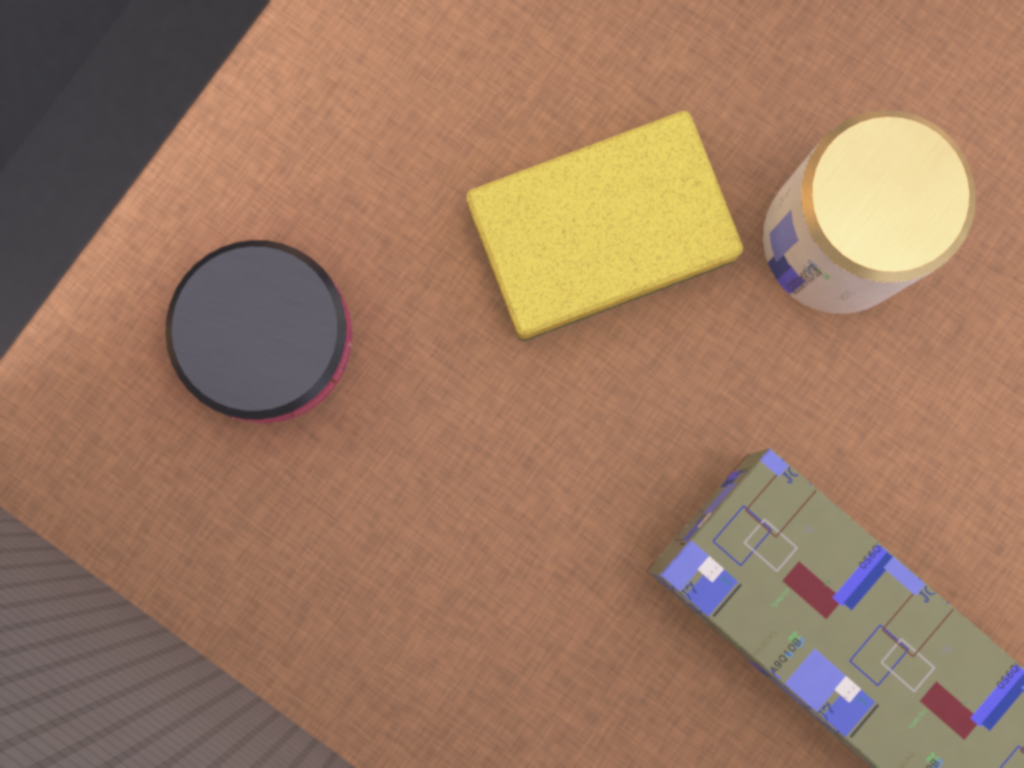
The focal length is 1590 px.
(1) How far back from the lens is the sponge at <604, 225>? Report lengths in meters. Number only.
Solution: 0.751
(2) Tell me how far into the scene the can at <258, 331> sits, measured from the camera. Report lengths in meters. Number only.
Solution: 0.738
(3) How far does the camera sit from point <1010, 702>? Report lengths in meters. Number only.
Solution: 0.689
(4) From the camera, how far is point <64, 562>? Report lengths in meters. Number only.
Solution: 0.744
